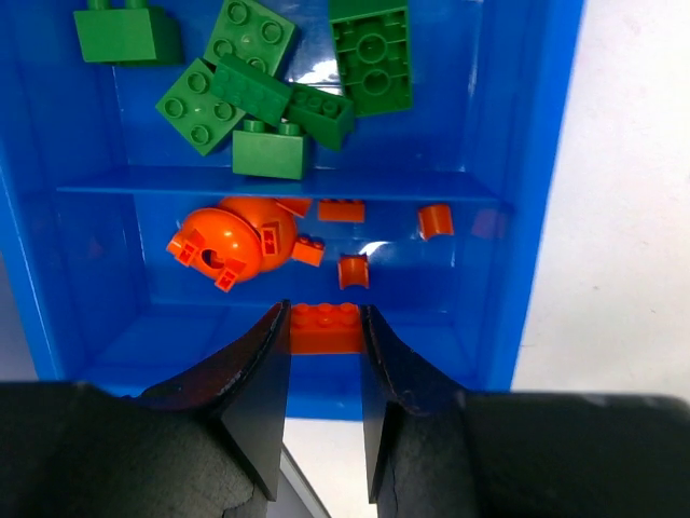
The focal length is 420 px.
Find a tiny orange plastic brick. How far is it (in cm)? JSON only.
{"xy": [435, 216], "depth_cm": 22.0}
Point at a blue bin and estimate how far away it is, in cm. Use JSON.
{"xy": [101, 178], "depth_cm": 18.9}
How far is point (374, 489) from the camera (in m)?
0.088
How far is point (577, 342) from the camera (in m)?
0.258
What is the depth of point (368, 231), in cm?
23.3
